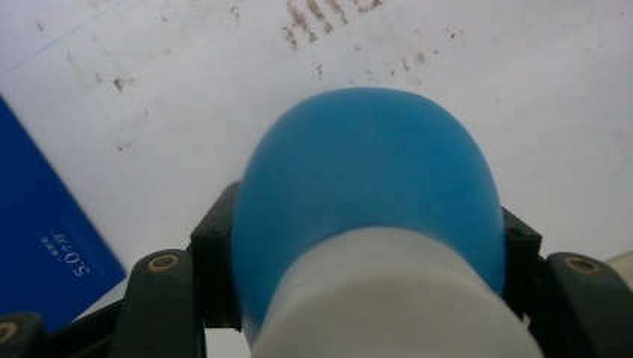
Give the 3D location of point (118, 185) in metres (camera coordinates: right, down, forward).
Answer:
(-0.137, 0.004, 0.224)

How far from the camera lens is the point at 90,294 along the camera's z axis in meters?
0.206

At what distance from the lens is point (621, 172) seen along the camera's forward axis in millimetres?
220

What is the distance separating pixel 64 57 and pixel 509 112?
11.38 inches

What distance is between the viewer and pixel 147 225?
0.230m

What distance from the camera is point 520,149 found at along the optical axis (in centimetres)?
21.7

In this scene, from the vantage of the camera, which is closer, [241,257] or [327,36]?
[241,257]

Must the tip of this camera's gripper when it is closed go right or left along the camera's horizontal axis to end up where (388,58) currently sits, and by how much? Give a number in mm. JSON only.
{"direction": "right", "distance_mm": 36}

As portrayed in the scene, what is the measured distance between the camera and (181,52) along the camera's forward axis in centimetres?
20.3

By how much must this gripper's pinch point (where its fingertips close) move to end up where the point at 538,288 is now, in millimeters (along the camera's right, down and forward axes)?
(42, 18, -39)

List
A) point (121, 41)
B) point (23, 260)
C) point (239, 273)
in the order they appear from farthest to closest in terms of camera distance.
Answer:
point (121, 41), point (23, 260), point (239, 273)

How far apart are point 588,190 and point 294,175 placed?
0.794ft

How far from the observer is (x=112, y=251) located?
0.768ft

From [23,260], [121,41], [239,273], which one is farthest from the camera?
[121,41]

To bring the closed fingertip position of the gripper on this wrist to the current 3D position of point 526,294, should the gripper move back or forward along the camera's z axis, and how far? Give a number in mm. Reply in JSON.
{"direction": "back", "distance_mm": 34}

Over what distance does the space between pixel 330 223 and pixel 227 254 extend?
28 mm

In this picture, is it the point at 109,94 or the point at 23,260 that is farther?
the point at 109,94

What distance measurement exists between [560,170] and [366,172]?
0.211 m

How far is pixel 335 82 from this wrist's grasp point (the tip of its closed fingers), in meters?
0.117

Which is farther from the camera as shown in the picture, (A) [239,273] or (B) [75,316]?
(B) [75,316]

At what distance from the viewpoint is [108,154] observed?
219 millimetres

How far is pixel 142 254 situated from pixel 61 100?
0.382 feet

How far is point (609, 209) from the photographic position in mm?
226

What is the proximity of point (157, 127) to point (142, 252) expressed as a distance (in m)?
0.093

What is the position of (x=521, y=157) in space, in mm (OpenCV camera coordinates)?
(139, -15, 218)

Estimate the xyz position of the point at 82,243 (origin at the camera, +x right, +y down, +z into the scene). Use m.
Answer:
(-0.156, 0.043, 0.215)

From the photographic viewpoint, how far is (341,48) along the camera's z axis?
20.2 centimetres
